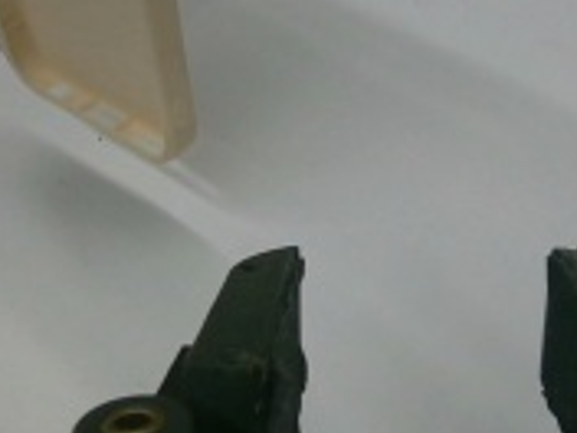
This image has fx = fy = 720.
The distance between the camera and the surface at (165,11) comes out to 209mm.
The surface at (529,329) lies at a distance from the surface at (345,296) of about 56mm.
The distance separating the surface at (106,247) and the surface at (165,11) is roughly 83mm.
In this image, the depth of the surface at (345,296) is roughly 220mm.
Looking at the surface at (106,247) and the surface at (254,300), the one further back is the surface at (106,247).
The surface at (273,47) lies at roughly 296mm from the camera.
